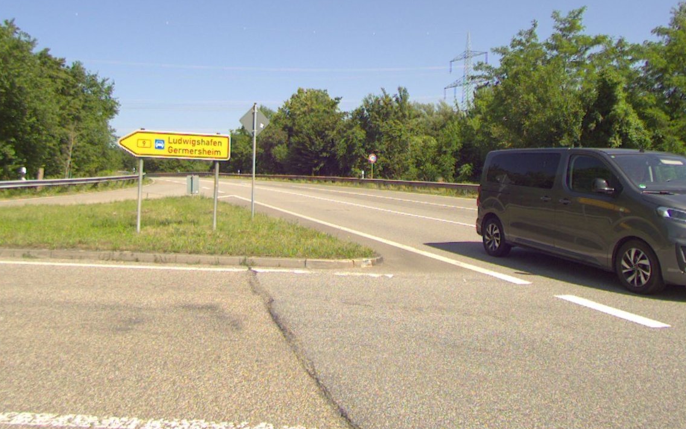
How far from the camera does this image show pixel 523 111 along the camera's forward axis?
35.1m

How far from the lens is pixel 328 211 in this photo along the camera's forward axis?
19.4 metres

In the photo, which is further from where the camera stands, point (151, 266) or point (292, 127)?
point (292, 127)

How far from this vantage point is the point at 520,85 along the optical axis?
1410 inches

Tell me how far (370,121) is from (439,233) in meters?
42.7

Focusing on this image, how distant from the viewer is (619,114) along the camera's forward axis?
29.1 m

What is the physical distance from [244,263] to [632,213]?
17.7 ft

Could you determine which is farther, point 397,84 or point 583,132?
point 397,84

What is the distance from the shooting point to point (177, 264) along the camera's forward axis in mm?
8488

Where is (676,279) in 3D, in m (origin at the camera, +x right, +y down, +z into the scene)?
(4.59, 0.84, 8.62)

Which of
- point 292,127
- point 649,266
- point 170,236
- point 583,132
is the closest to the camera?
point 649,266

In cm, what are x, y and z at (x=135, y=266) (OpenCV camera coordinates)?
(-296, 71, 834)

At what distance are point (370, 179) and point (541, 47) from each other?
1544 cm

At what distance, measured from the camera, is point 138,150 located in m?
11.6

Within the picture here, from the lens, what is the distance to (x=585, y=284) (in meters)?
8.09

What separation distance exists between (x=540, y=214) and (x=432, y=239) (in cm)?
324

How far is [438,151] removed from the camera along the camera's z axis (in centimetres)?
4305

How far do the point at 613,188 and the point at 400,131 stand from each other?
133 feet

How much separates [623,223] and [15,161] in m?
31.0

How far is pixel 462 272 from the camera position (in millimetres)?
8775

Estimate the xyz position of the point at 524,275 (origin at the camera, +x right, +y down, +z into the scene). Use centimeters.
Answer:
(257, 81, 870)

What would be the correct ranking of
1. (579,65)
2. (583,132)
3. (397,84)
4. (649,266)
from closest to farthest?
(649,266) → (583,132) → (579,65) → (397,84)

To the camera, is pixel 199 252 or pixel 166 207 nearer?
pixel 199 252
